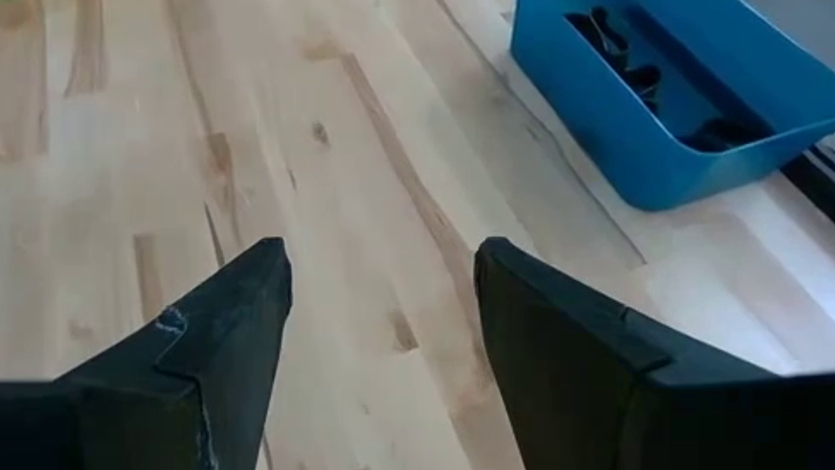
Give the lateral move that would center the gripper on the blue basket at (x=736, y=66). right: 0.257 m
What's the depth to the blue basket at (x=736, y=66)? 0.373 m
